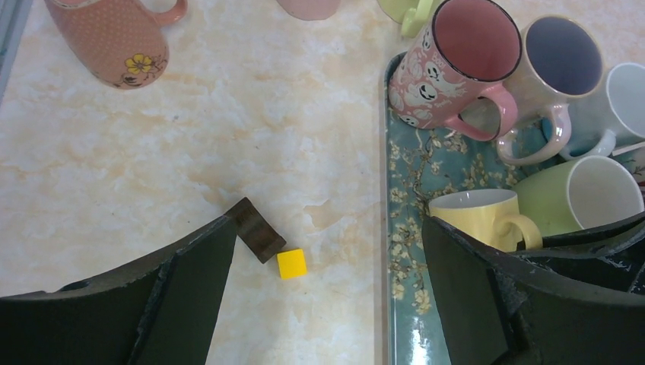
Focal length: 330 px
### Quick one: tapping the yellow block near (x=292, y=264) to move it farther from the green mug near (x=581, y=195). right or left side, as seen in the image?
right

### Should a rope on the pink mug near (x=462, y=57) be pulled rightwards to centre it in the frame?
no

### A person stands in front of the camera, facing it. Which of their hands, right or left, is nearer to the yellow mug near (x=480, y=211)?
left

### If I tell a helper to swap the green mug near (x=581, y=195) with the yellow block near (x=292, y=264), in which direction would they carry the yellow block near (x=292, y=264) across the image, left or right?
right

### To push the yellow mug near (x=480, y=211) away from the gripper, which side of it should your hand go on, left or right, as seen from the camera?
left

